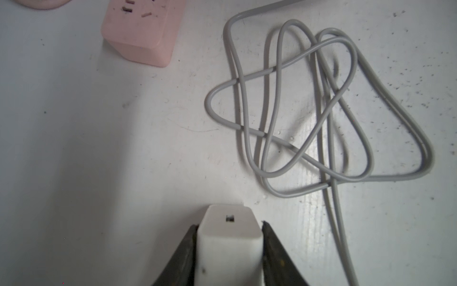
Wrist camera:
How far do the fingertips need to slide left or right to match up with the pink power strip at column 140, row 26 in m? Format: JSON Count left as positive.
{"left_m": 0.063}
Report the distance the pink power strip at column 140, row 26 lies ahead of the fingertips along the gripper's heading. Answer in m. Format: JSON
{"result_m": 0.075}
